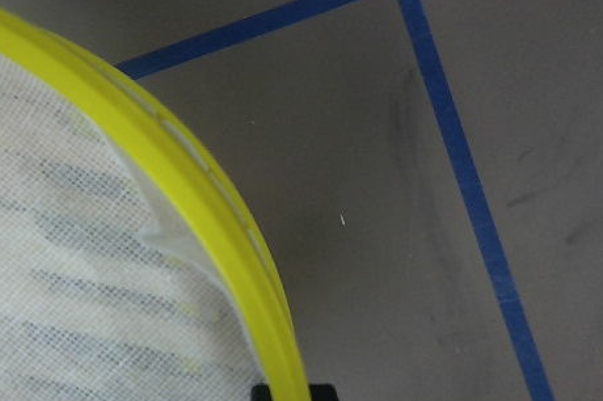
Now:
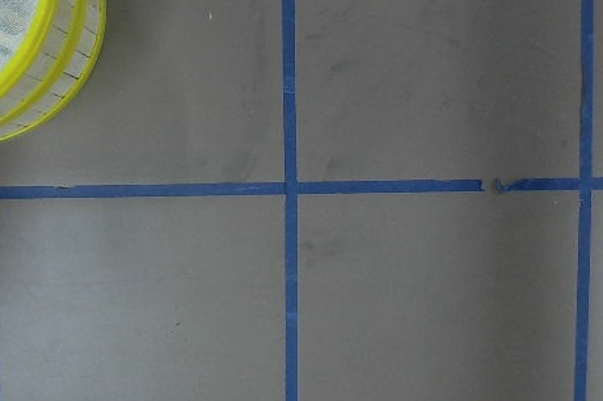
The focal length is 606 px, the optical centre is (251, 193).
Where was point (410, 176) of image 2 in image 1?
out of view
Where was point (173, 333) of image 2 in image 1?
out of view
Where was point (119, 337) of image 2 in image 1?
out of view
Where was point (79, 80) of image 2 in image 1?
hidden
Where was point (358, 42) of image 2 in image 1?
[598, 185]
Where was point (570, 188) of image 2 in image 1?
out of view
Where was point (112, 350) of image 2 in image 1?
out of view
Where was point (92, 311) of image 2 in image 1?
out of view
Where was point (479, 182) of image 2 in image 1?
out of view
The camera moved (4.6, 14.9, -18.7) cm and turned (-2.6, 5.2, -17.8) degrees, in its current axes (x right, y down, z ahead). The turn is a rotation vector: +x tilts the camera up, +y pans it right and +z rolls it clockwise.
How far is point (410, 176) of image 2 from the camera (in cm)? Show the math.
Match in image 1: out of view, so can't triangulate
Depth ≈ 48.8 cm
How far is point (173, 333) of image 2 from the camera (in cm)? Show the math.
Match in image 1: out of view, so can't triangulate
Depth ≈ 49.4 cm
